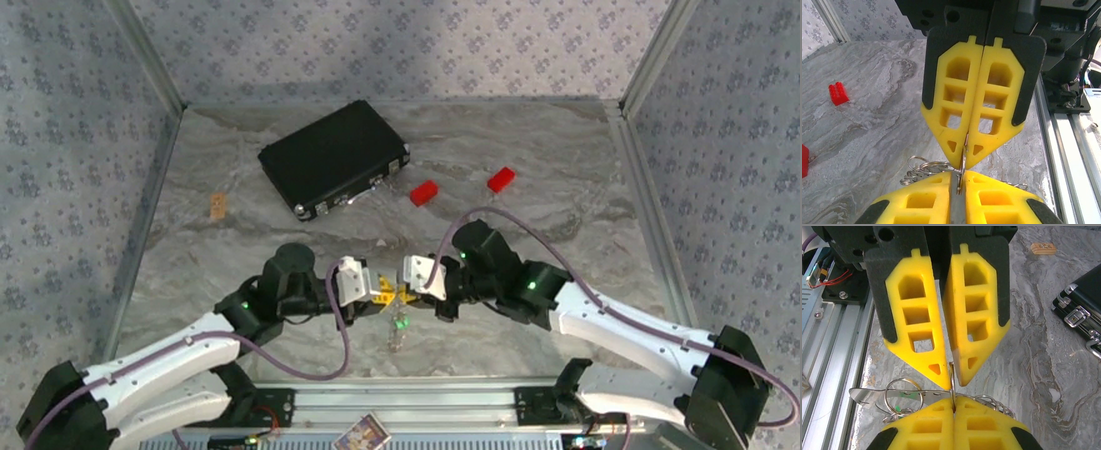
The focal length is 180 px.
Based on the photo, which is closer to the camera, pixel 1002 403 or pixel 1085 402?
pixel 1002 403

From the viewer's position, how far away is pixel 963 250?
0.251 ft

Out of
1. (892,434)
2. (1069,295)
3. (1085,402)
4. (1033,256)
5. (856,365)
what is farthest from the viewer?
(1033,256)

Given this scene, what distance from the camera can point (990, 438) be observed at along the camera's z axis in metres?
0.058

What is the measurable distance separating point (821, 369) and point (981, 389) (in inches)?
9.07

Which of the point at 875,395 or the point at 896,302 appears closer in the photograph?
the point at 896,302

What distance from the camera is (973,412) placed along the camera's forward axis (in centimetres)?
7.4

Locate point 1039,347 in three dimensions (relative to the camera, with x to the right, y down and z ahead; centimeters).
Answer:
(15.8, 1.7, 32.8)

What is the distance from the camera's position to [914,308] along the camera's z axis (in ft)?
0.258

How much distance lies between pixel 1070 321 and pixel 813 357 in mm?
432

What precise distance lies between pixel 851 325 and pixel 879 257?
26.2 cm

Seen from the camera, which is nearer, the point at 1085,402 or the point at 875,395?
the point at 875,395

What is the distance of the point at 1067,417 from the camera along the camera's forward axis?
0.271 m

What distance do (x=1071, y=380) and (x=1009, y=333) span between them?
0.420 feet

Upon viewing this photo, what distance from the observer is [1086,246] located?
536 mm

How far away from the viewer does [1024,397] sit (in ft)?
0.910

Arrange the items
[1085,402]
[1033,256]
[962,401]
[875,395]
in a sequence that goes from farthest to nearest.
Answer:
[1033,256] > [1085,402] > [875,395] > [962,401]

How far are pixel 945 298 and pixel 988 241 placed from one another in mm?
39

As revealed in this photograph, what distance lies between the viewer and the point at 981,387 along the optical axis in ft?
0.903

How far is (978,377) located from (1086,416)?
0.175m

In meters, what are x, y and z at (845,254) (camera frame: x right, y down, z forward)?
(-0.053, -0.041, 0.090)

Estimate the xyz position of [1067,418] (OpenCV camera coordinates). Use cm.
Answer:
(17.3, 12.1, 27.0)

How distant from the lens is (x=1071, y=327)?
1.127 feet
